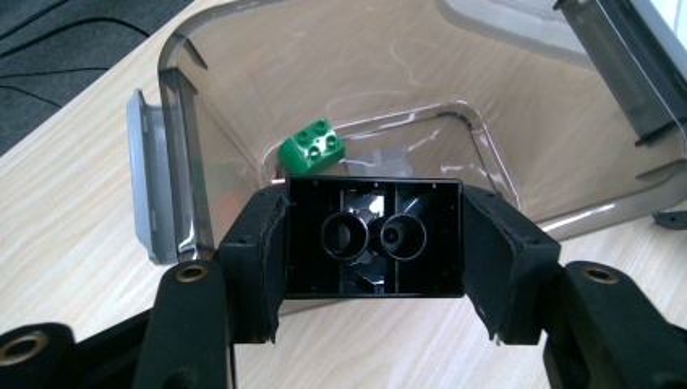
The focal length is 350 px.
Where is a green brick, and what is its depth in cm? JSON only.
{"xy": [313, 146], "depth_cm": 27.3}
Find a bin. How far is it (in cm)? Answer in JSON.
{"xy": [187, 128], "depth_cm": 17.3}
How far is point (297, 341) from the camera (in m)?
0.253
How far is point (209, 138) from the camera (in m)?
0.199
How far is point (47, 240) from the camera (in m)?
0.283
